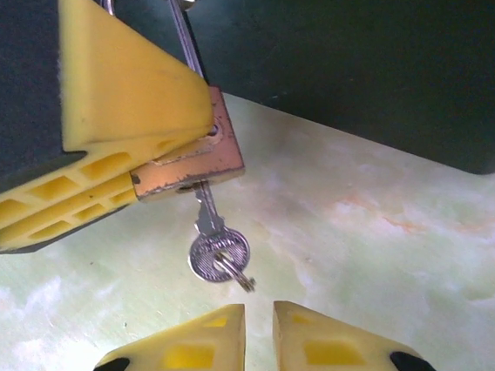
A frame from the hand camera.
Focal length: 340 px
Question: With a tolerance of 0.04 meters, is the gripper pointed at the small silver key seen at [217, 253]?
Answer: yes

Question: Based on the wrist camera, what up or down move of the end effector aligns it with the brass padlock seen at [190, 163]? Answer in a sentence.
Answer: Shift 0.041 meters up to line up.

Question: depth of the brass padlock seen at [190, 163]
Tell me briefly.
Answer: Looks like 0.088 meters.

